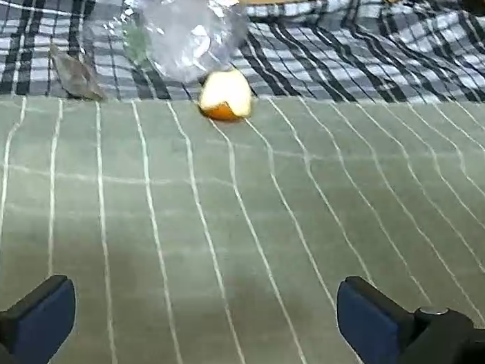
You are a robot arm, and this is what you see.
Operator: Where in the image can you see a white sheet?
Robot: I don't see a white sheet.
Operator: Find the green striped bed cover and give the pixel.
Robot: (142,205)
